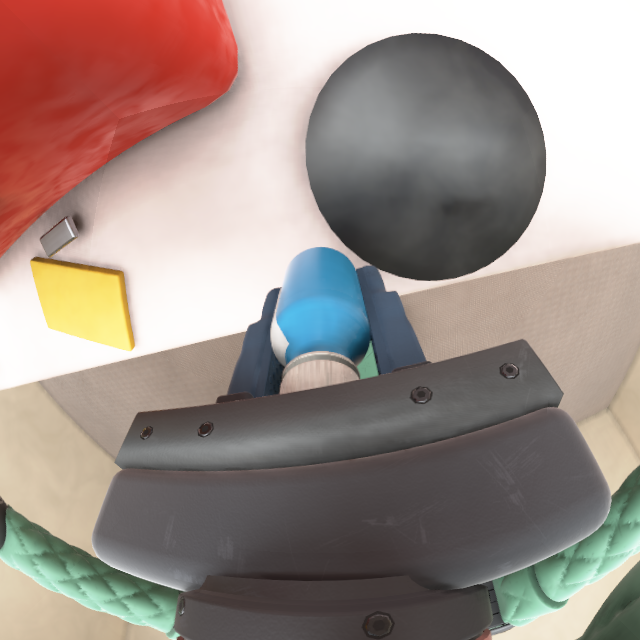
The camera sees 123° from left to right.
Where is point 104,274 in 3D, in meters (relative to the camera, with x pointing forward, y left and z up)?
(0.213, 0.190, 0.040)

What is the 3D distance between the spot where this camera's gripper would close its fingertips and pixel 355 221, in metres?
0.06

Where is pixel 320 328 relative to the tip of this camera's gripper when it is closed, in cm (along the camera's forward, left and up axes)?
(-6.0, 0.2, -1.6)

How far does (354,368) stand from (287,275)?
0.188 ft

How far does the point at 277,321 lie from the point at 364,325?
1.16 inches

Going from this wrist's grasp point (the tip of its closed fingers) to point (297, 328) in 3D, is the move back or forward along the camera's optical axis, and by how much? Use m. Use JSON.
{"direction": "back", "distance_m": 0.058}

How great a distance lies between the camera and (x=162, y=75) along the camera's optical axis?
0.07 m

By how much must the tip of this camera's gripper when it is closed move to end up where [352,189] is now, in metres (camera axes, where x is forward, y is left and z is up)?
(0.011, -0.017, 0.063)

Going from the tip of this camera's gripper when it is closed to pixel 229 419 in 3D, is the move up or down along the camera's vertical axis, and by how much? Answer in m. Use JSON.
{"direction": "down", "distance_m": 0.037}

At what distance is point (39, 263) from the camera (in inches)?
7.89

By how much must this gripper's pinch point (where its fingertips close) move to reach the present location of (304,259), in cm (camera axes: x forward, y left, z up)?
(-2.6, 0.9, 1.2)

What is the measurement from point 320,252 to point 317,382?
0.07 meters

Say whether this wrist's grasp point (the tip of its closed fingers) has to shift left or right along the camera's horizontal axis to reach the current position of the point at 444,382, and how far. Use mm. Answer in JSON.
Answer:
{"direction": "right", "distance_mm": 24}

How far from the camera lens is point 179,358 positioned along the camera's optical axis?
1.27 m

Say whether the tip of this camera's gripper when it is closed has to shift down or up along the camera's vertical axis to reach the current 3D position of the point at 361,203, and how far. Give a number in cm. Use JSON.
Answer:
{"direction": "up", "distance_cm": 5.6}

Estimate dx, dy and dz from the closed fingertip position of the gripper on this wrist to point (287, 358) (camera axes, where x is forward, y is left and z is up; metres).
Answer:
(-0.055, 0.013, -0.026)

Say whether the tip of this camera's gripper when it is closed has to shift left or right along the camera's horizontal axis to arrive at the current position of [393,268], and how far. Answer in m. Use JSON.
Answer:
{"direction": "right", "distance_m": 0.047}

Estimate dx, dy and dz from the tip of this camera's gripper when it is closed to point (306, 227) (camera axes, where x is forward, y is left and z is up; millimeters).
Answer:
(57, 12, 54)

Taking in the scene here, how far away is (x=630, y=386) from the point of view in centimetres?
140.8

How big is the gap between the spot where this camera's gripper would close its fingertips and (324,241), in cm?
7.7
